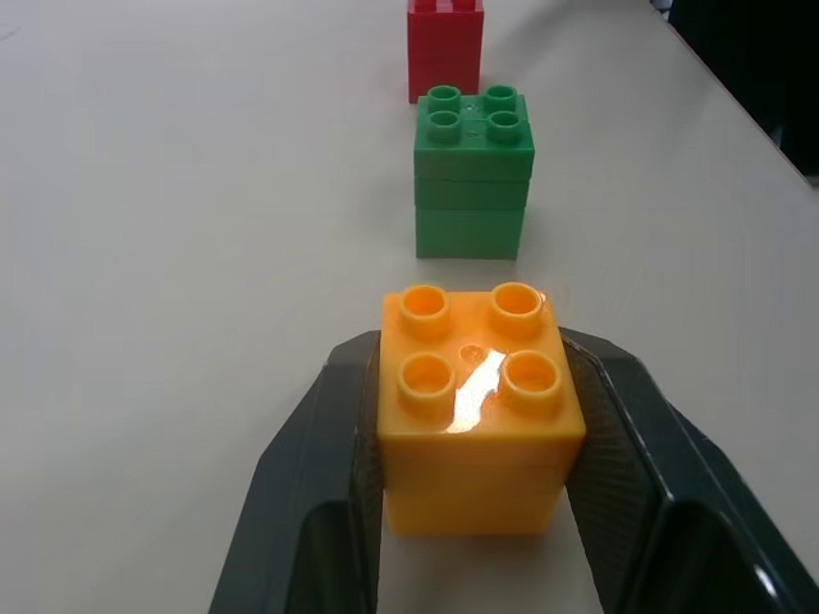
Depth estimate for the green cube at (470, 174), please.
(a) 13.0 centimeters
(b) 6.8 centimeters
a
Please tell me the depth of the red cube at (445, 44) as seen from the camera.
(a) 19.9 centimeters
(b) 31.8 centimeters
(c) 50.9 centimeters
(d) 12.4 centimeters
a
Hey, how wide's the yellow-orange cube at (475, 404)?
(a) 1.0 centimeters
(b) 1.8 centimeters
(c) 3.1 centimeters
c
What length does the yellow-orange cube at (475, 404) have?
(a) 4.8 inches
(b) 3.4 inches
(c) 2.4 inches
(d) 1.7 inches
d
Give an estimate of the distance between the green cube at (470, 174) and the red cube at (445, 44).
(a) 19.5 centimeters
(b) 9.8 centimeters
b
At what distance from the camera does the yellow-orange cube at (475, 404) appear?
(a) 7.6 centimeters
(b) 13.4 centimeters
a
